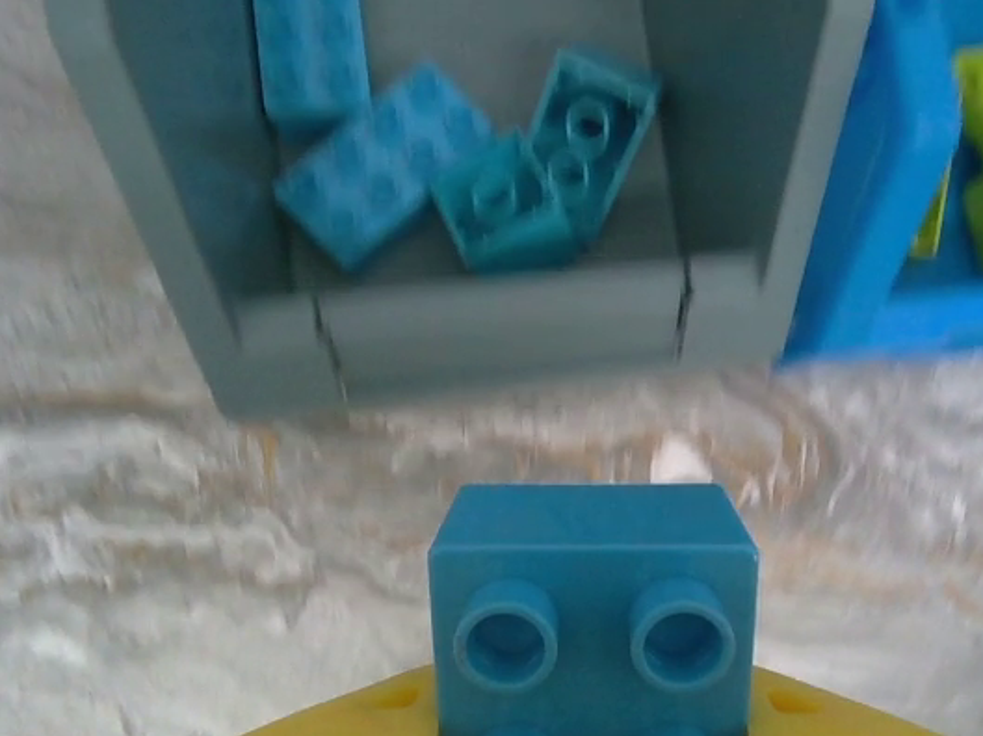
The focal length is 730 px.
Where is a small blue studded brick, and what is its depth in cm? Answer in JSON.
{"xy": [314, 71], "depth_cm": 22.0}
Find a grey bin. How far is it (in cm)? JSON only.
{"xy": [690, 277], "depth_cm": 18.9}
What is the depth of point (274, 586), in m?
0.228
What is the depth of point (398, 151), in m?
0.221
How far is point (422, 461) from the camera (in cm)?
23.7
